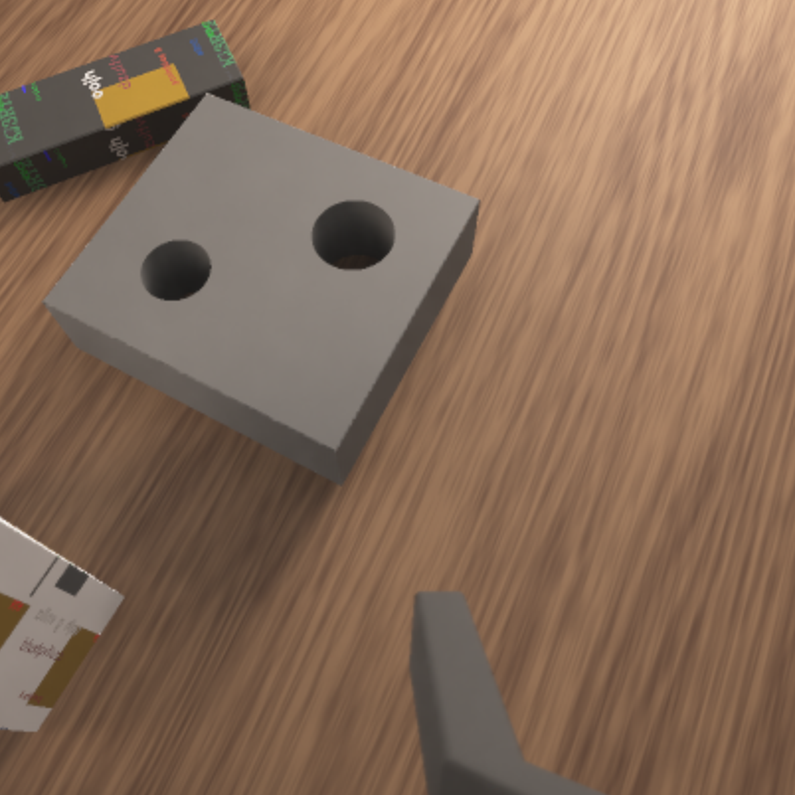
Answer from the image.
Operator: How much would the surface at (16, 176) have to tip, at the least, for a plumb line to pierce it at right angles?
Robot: Approximately 90 degrees.
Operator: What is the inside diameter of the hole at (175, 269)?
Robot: Approximately 27 mm.
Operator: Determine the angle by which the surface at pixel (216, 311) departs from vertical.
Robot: Approximately 90 degrees.
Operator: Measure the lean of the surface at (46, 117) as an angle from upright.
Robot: Approximately 90 degrees.
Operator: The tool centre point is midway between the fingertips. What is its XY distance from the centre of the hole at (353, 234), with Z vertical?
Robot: Approximately 164 mm.
